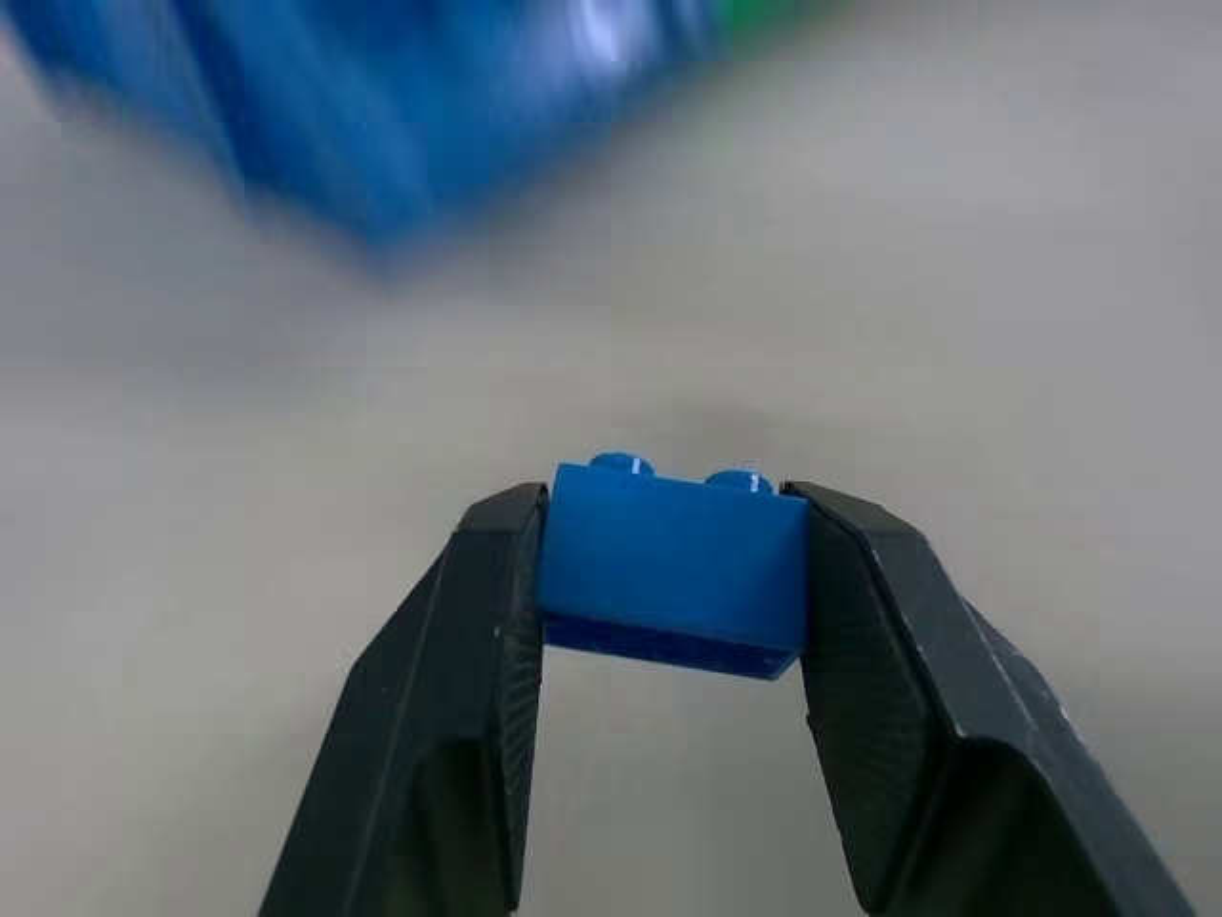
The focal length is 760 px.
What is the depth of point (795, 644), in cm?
8.5
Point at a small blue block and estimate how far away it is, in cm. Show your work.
Position in the image: (673, 566)
Edges: (543, 545), (806, 582)
Apparent span = √((806 - 543)² + (582 - 545)²) = 266 px
Physical span ≈ 3.1 cm
Distance = focal length × physical span / apparent span = 760 × 3.1 / 266 = 8.9 cm
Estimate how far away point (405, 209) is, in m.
0.15
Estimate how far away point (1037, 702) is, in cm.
6.2
